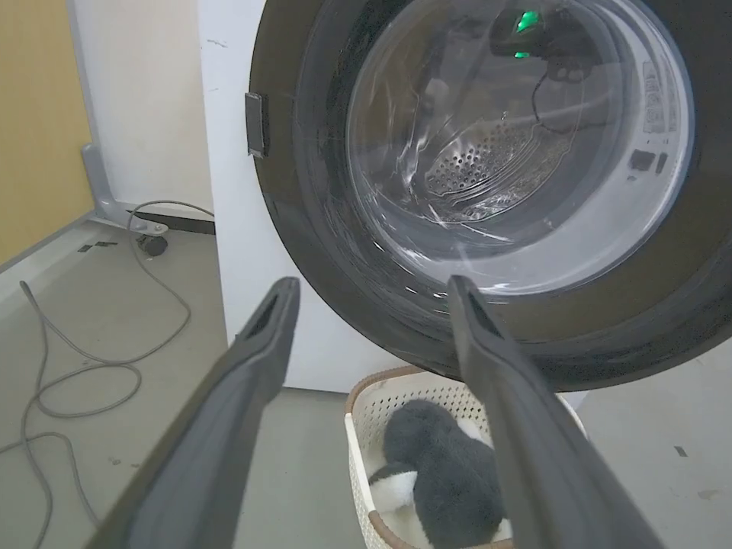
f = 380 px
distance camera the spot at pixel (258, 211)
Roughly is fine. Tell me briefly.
47 centimetres.
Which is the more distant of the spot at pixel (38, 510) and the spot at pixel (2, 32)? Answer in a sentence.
The spot at pixel (2, 32) is deeper.
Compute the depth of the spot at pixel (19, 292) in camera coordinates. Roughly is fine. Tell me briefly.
About 84 centimetres from the camera.
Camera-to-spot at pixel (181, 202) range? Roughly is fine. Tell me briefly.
Roughly 107 centimetres from the viewpoint.
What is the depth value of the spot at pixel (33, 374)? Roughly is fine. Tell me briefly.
Close to 67 centimetres.
